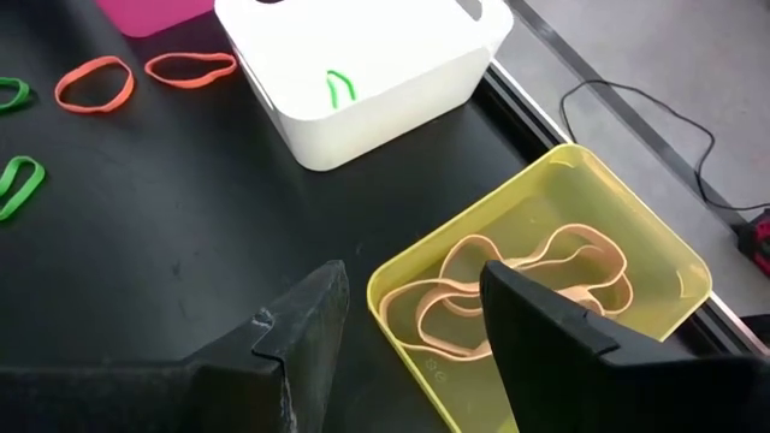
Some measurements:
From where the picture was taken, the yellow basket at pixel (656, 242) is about 25.5cm away.
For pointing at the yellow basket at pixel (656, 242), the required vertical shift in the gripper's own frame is down.
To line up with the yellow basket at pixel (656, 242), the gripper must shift right.
